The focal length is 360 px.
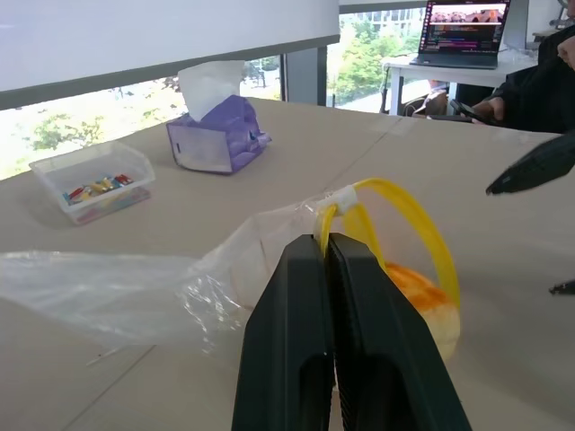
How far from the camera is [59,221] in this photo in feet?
1.159

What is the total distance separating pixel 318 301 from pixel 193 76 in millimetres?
403

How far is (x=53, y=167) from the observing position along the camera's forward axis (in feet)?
1.255

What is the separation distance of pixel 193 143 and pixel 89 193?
4.98 inches

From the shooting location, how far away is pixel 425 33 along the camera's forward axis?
1.366m

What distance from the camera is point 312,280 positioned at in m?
0.072

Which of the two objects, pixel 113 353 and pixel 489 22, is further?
pixel 489 22

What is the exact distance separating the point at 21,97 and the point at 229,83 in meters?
0.380

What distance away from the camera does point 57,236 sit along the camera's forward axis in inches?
12.96

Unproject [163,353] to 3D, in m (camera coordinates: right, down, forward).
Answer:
(-0.077, 0.084, 0.217)

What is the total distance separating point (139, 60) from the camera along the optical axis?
709 millimetres

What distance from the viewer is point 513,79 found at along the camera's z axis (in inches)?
38.10

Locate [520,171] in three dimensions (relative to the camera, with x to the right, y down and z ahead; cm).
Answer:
(12.0, -2.4, 18.2)

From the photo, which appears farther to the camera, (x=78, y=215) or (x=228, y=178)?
(x=228, y=178)

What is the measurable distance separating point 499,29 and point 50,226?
1.530 meters

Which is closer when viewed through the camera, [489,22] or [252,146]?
[252,146]

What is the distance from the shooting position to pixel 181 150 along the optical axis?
0.436 m

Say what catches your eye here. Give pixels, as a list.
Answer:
- yellow seal strip (425, 220)
